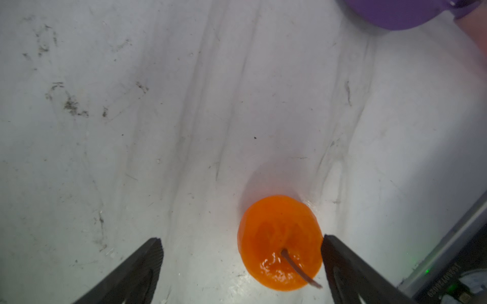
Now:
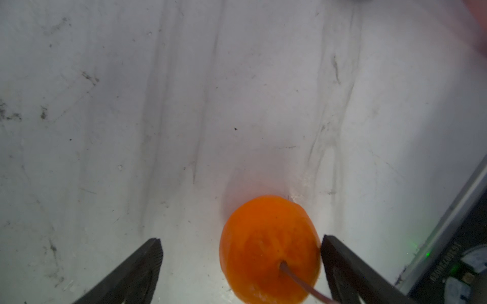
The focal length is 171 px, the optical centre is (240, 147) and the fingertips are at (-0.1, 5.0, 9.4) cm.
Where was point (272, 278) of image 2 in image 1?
[274, 262]
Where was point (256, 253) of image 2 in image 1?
[263, 241]
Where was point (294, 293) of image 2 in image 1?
[292, 277]
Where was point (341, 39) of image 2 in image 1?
[355, 67]
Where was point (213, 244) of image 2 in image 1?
[228, 233]
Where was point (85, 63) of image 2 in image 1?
[139, 75]
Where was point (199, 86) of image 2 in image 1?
[228, 99]
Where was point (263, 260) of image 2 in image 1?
[269, 247]
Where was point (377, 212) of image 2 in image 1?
[378, 225]
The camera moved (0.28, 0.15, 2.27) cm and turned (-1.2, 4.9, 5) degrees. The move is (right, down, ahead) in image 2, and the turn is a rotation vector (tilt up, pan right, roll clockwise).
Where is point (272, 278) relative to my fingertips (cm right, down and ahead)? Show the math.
In image 1: (274, 262)
Lens distortion: small
Without the rotation = (274, 262) rotated by (1.2, -4.9, -5) degrees = (268, 253)
Disparity in y = 253 - 278 = -25 px
Pixels from centre = 253 - 147 = 106 px
Depth = (focal length * move down - pixels from centre * move ahead) / disparity = (171 * 0.15 - 106 * 2.27) / (-25) = (25.65 - 240.62) / (-25) = -214.97 / (-25) = 8.6 cm
Right of the camera ≈ 1.6 cm
Down from the camera ≈ 6.2 cm
Offset = (right, down, depth) - fingertips = (1.6, 6.2, 8.6) - (-0.1, 5.0, 9.4) = (1.7, 1.2, -0.8) cm
Is that point where the fingertips would close? yes
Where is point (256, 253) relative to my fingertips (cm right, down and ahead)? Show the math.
In image 1: (263, 241)
Lens distortion: small
Without the rotation = (263, 241) rotated by (1.2, -4.9, -5) degrees = (256, 234)
Disparity in y = 234 - 253 = -19 px
Pixels from centre = 234 - 147 = 87 px
Depth = (focal length * move down - pixels from centre * move ahead) / disparity = (171 * 0.15 - 87 * 2.27) / (-19) = (25.65 - 197.49) / (-19) = -171.84 / (-19) = 9.0 cm
Right of the camera ≈ 0.8 cm
Down from the camera ≈ 5.2 cm
Offset = (right, down, depth) - fingertips = (0.8, 5.2, 9.0) - (-0.1, 5.0, 9.4) = (0.9, 0.2, -0.4) cm
Is that point where the fingertips would close? yes
